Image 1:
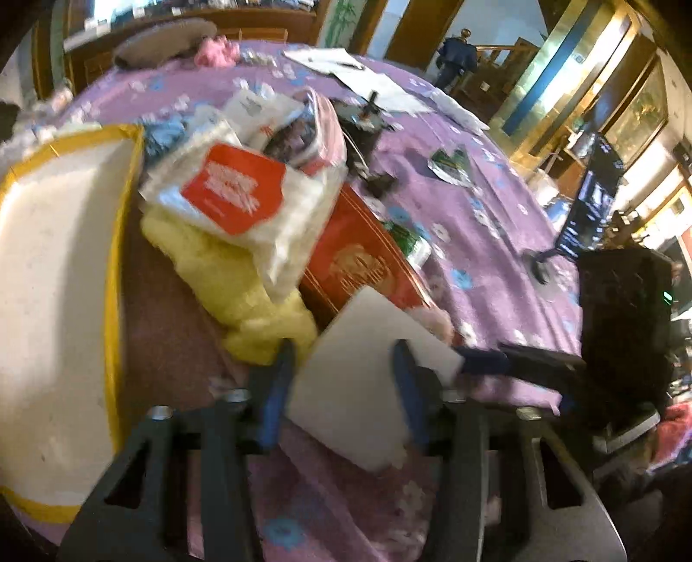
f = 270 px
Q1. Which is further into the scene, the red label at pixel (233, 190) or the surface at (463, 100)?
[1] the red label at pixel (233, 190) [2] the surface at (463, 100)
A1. [2]

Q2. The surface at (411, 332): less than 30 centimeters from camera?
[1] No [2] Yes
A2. [2]

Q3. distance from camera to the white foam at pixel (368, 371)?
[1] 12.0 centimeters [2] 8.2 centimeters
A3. [1]

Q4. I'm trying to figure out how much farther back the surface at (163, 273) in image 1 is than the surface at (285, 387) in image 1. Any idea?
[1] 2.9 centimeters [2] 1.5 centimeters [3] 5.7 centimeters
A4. [3]

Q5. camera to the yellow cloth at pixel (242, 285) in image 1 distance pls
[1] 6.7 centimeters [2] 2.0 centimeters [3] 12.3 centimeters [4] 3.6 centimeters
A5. [3]

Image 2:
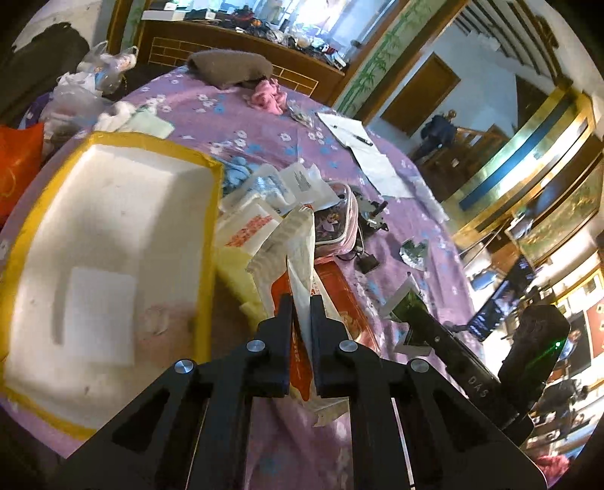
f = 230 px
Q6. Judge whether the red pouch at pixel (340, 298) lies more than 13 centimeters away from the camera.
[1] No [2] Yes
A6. [2]

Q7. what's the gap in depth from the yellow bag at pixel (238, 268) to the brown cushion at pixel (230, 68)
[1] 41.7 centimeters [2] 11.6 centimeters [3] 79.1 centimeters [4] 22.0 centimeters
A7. [4]

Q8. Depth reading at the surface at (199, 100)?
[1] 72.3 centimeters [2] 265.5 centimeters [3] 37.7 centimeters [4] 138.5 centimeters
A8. [3]

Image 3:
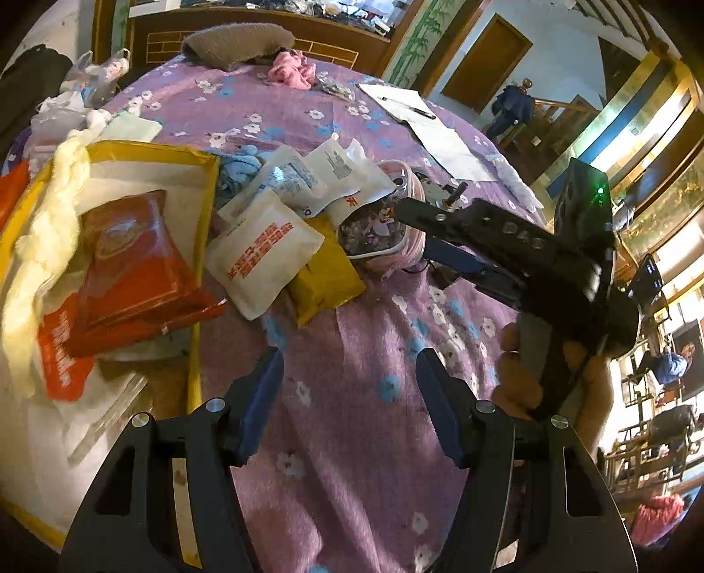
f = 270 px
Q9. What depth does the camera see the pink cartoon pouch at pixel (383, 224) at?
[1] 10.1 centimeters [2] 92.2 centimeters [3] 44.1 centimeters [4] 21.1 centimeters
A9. [4]

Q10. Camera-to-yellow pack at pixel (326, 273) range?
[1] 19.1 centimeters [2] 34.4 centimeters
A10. [1]

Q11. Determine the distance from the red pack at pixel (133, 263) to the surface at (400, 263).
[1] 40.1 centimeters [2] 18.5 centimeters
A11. [2]

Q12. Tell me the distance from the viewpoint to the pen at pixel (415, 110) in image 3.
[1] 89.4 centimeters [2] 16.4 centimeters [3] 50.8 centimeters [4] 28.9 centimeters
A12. [3]

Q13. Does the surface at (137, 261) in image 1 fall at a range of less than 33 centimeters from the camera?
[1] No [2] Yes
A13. [2]

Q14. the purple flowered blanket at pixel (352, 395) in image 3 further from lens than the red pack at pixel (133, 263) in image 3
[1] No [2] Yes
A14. [2]

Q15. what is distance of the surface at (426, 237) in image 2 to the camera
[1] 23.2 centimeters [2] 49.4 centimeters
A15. [2]

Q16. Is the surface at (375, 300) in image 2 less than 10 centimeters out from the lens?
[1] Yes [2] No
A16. [2]

